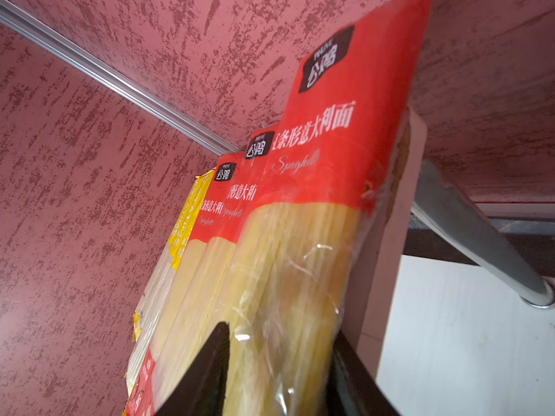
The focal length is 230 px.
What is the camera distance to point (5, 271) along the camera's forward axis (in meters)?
0.446

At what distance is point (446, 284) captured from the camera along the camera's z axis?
0.327 m

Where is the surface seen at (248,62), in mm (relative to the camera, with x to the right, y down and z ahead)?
(-40, -182, 307)

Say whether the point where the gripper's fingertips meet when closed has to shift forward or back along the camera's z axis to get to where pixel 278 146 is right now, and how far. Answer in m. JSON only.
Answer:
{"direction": "forward", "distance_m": 0.044}

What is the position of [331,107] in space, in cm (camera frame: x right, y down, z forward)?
(2.4, -4.3, 10.7)

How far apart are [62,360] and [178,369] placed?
1.832 feet

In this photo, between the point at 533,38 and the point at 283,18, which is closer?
the point at 533,38

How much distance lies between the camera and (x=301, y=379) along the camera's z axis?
7.8 cm

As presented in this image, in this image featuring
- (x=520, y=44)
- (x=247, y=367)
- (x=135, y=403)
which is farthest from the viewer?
(x=135, y=403)

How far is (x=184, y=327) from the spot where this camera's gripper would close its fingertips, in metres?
0.107

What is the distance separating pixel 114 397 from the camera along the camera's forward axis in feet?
1.765

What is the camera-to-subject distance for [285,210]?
10.7 cm

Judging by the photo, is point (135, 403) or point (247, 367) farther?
point (135, 403)

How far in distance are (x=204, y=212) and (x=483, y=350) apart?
345mm

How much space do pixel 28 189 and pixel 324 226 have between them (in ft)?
2.106

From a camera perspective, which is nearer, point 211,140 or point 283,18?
point 283,18

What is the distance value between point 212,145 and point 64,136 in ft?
1.028

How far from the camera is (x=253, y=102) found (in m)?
0.395

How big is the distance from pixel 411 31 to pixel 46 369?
30.12 inches

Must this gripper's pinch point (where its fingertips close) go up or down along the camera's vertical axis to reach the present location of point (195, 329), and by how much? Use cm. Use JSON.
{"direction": "down", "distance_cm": 2.9}

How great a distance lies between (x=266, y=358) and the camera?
8.6 centimetres

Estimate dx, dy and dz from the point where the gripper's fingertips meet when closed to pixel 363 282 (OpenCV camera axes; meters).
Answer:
(0.039, -0.020, 0.002)

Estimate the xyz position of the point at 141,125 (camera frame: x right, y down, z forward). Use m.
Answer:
(-0.330, -0.188, 0.553)

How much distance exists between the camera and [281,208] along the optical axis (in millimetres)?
110

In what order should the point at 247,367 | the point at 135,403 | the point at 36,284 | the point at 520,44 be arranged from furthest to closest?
1. the point at 36,284
2. the point at 135,403
3. the point at 520,44
4. the point at 247,367

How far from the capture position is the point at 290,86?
1.038ft

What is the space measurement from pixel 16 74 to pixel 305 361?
2.333ft
